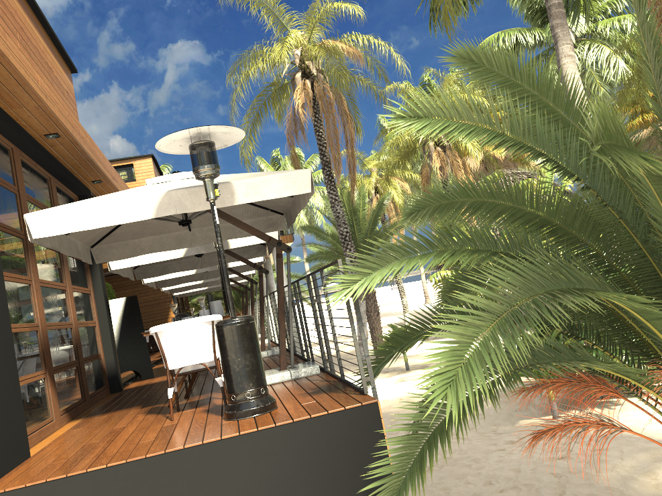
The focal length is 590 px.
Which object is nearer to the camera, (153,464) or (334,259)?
(153,464)

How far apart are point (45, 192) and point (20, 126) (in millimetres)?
1224

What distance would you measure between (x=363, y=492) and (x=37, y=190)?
492 centimetres

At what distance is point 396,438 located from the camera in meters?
3.47

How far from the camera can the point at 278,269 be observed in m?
6.26

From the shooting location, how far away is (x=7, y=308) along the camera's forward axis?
4.60 metres

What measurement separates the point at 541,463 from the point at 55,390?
5553 mm

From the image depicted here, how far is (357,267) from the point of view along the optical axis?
14.2ft

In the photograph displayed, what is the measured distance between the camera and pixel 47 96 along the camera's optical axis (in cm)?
551

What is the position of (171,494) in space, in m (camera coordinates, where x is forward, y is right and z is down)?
(3.73, -1.00, 1.54)

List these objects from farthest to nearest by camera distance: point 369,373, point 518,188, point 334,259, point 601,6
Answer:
point 601,6, point 334,259, point 518,188, point 369,373

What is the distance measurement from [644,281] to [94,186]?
720cm

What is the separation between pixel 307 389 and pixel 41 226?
2567 millimetres

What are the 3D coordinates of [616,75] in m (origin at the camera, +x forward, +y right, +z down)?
(24.46, 11.76, -7.13)

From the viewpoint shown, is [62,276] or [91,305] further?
[91,305]

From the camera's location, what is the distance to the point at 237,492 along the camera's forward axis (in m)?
3.80

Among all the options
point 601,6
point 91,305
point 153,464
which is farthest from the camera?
point 601,6

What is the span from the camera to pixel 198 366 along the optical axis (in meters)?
5.47

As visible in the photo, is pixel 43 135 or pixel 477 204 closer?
pixel 477 204

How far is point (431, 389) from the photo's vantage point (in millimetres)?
2602

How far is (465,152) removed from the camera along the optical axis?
1154 inches

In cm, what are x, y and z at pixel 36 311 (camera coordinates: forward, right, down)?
(575, -284, 61)

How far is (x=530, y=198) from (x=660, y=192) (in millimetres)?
1690
